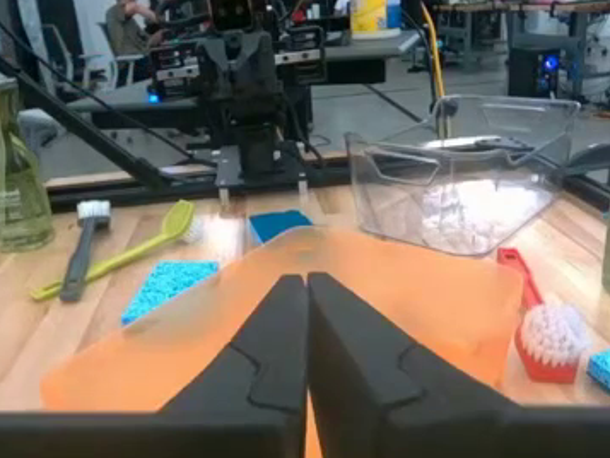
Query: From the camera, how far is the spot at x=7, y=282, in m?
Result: 0.549
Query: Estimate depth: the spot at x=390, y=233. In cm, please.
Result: 59.9
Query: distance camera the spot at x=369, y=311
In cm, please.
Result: 8.7
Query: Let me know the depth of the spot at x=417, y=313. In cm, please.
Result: 41.7
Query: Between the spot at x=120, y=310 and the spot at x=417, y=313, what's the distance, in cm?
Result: 25.6
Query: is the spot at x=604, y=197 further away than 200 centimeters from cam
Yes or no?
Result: No
